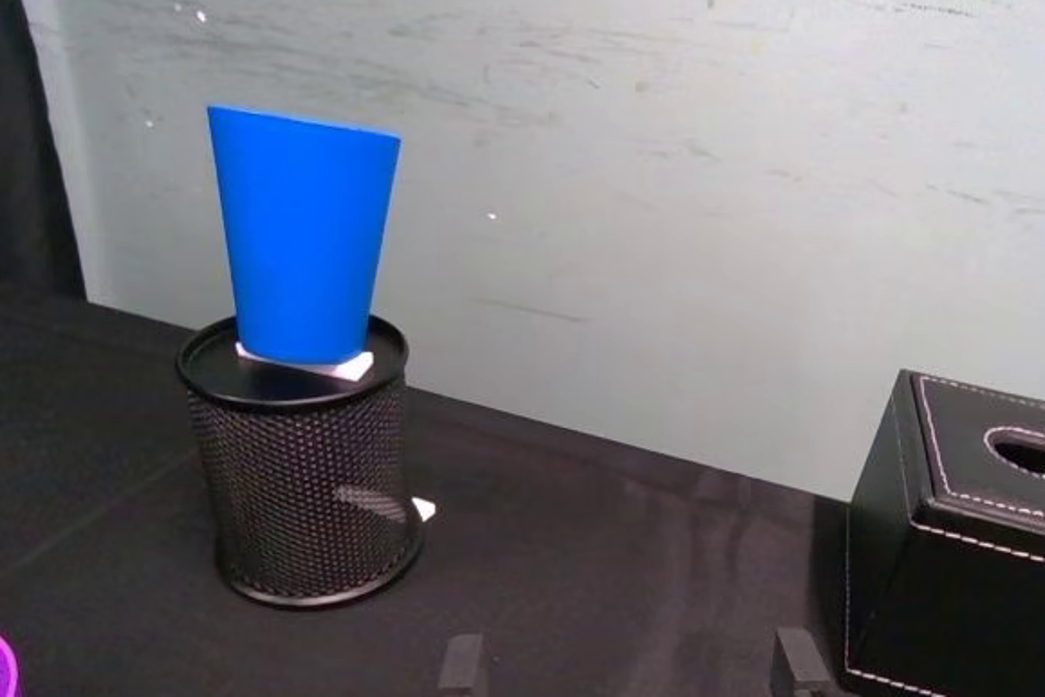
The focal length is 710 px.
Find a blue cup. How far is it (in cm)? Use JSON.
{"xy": [307, 186], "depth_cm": 22.3}
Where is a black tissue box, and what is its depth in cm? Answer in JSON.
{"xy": [1000, 602], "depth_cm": 24.6}
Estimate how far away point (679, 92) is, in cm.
61.1
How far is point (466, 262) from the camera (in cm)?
73.8
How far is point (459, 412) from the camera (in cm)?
44.1
